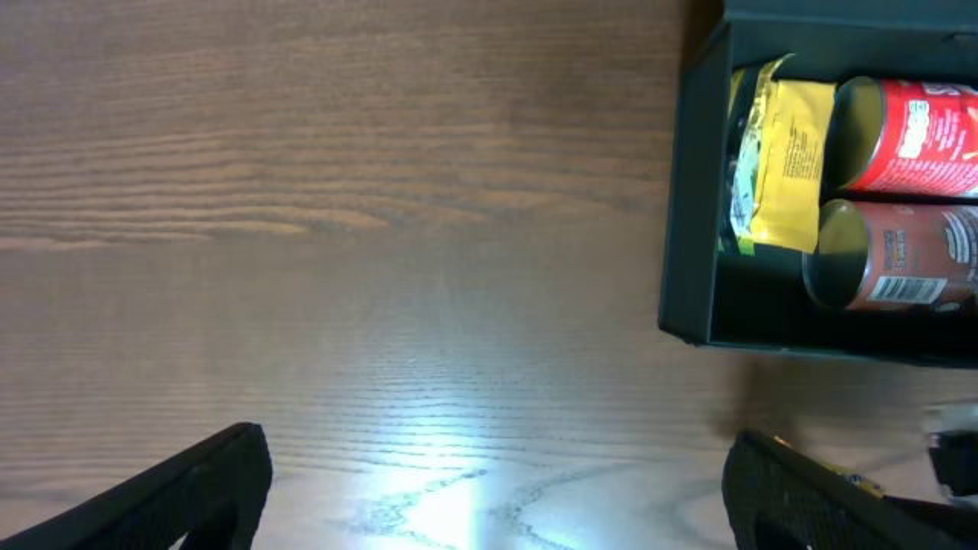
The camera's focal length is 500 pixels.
Operator: Which way should the end effector shift to line up with the container seen at [891, 262], left or right?
Robot: Right.
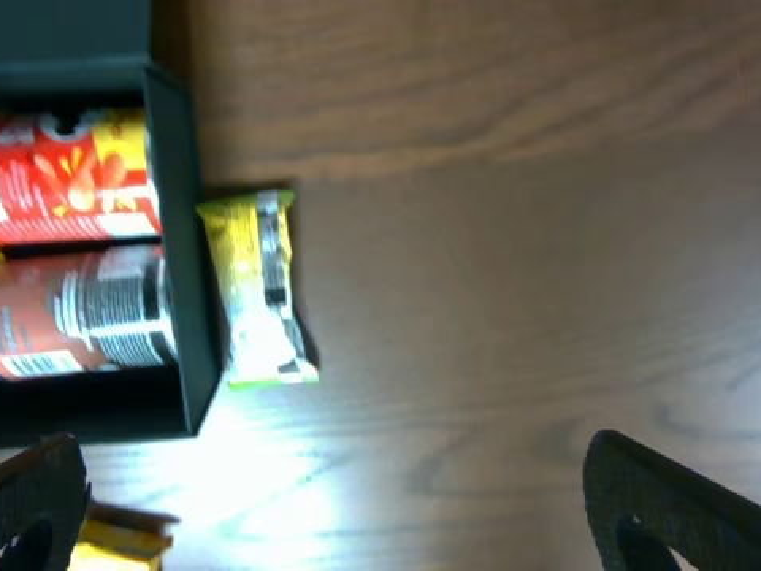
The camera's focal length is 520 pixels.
Operator: Which way should the end effector shift to line up with the long yellow packet seen at [244, 219], left or right?
Robot: Left.
